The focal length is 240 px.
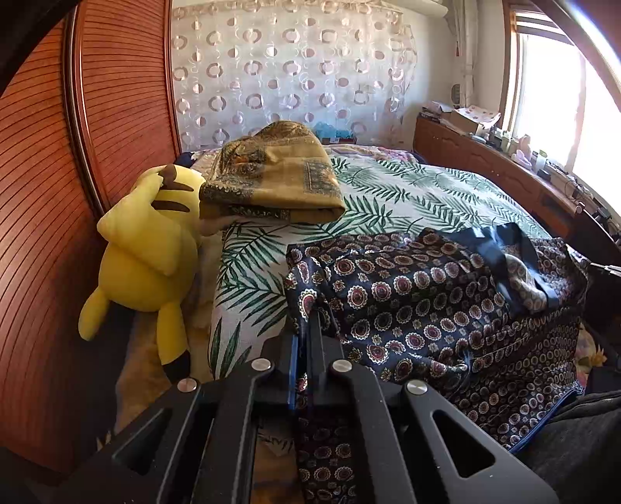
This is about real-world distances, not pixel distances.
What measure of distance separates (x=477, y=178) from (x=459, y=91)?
6.327 feet

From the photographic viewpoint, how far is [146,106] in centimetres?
61.5

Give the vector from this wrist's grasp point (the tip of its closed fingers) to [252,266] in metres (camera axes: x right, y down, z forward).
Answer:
(-0.051, -0.029, 0.101)

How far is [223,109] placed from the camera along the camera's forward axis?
158.8 centimetres

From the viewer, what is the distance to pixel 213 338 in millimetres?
174

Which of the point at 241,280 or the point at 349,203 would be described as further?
the point at 349,203

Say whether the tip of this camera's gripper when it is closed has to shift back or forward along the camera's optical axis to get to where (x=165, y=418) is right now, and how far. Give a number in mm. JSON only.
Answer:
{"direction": "back", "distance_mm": 78}

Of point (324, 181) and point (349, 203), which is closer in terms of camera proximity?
point (324, 181)

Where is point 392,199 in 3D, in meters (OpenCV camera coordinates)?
(0.137, -0.095, 0.349)

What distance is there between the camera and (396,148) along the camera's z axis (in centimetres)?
199.6

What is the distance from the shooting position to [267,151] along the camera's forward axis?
0.347 m

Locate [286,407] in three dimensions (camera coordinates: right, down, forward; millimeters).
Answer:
(-6, 46, 65)

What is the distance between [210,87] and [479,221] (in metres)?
2.009

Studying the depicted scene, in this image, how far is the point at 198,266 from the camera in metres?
0.511

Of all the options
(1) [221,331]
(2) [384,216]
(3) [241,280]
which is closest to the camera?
(1) [221,331]

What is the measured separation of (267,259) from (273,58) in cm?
194.8

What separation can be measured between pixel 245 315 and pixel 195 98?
2037 millimetres

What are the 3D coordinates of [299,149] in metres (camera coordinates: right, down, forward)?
(-0.009, -0.176, 0.352)

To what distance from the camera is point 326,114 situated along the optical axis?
1766 mm

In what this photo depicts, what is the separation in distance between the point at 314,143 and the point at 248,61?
1.730 m

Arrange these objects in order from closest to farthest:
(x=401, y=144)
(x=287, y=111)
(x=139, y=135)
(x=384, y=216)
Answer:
(x=384, y=216), (x=139, y=135), (x=287, y=111), (x=401, y=144)

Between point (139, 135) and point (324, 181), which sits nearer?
point (324, 181)

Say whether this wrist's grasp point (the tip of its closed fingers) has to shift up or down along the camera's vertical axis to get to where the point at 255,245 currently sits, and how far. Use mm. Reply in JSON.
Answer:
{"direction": "up", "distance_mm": 51}

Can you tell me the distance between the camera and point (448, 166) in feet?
5.251

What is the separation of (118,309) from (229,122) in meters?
1.813

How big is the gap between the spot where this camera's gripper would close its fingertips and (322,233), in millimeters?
161

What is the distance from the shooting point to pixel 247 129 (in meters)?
1.749
